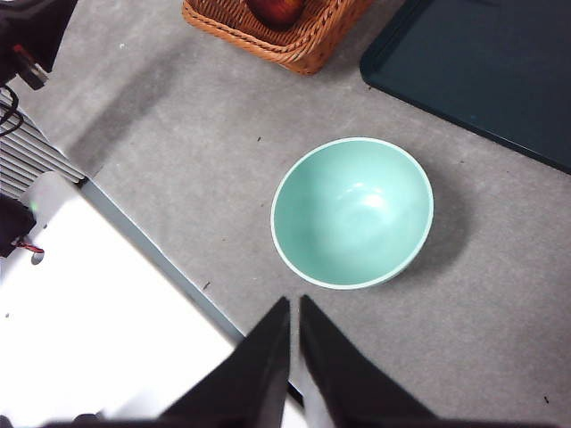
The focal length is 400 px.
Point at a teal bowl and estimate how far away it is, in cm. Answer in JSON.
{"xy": [352, 211], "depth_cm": 35.0}
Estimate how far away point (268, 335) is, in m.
0.095
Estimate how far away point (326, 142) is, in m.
0.389
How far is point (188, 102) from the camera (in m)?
0.476
